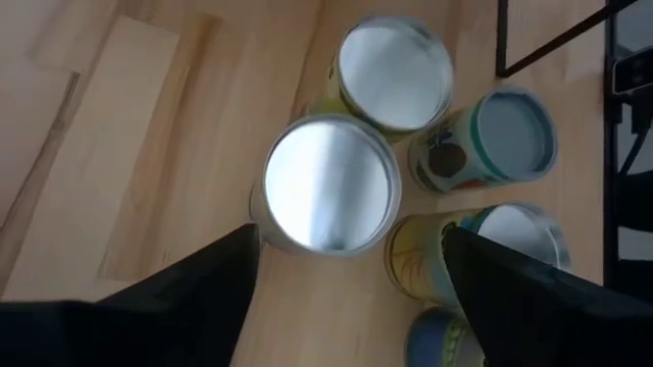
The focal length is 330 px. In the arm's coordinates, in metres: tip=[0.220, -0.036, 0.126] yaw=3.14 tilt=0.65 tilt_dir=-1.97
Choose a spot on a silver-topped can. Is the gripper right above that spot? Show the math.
Silver-topped can: at (331, 184)
Spot straight below the gripper: (325, 251)
Gap right in the image ≈ 0.003 m
Gap up in the image ≈ 0.031 m
Image right, in the arm's axes = (cos(yaw), sin(yaw)) = (cos(3.14), sin(3.14)) = (-1.000, 0.002)
Image up, in the arm's axes = (-sin(yaw), cos(yaw)) = (-0.002, -1.000)
Move = gap right × image right + gap up × image up = 0.003 × (-1.000, 0.002) + 0.031 × (-0.002, -1.000) = (-0.003, -0.031) m
New position = tip + move = (0.220, -0.036) + (-0.003, -0.031) = (0.217, -0.067) m
Distance to move = √((-0.003)² + (-0.031)²) = 0.031 m
Lined up (within 0.02 m)? 0.031 ≥ 0.02, so no
